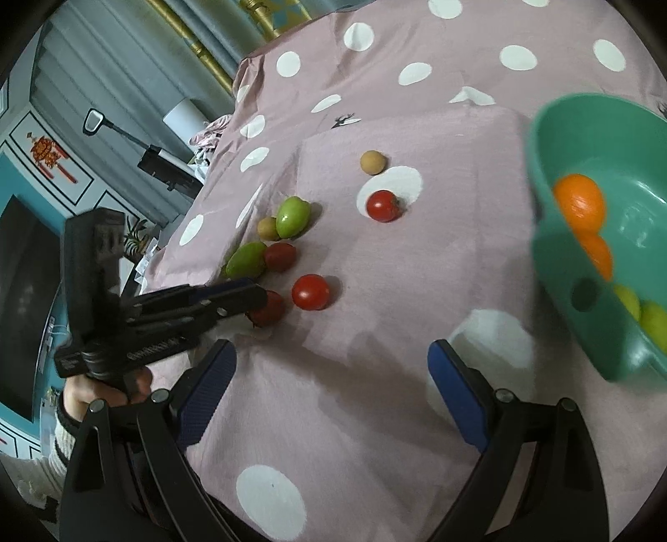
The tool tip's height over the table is 43 millimeters.
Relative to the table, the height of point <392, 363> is 0 millimeters.
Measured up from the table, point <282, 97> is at 41 millimeters.
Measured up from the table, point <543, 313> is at 35 millimeters.
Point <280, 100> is 38 millimeters above the table.
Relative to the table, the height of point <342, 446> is 23 millimeters.
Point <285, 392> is 27 millimeters above the table.
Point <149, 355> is 99 millimeters above the table.
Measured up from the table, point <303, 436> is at 17 millimeters.
